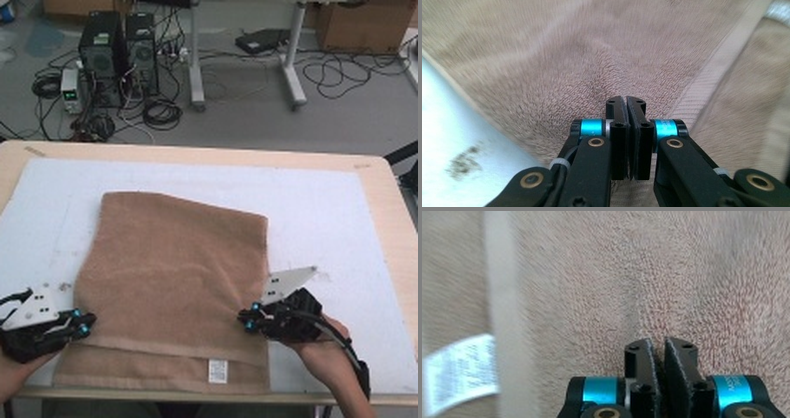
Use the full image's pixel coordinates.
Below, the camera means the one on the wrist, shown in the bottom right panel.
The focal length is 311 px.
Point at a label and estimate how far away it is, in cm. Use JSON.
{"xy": [459, 371], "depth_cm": 15.0}
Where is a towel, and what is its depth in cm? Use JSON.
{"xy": [766, 290], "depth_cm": 16.5}
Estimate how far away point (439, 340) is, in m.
0.157
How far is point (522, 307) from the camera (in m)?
0.169
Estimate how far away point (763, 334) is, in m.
0.154
